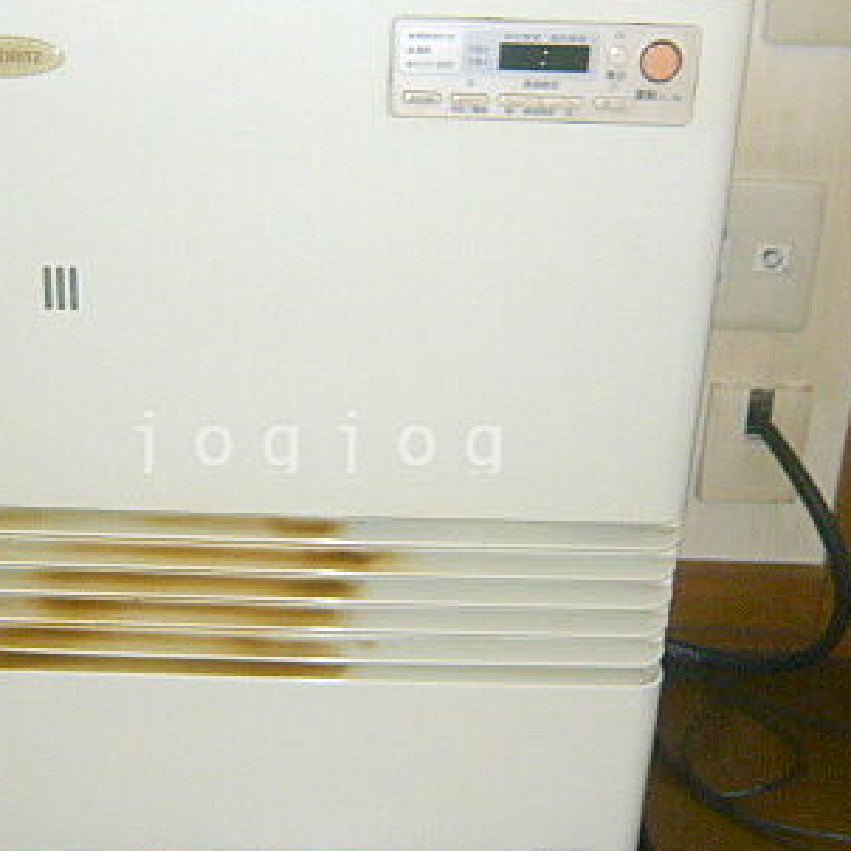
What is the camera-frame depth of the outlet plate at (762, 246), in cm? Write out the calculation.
Edges: (780, 181), (758, 331)
True size across the line of sight ≈ 11.9 cm
Size in pixels = √((780 - 758)² + (331 - 181)²) = 152 px
Focal length ≈ 1460 px
Depth = focal length · true size / size in pixels = 1460 · 11.9 / 152 = 114.3 cm
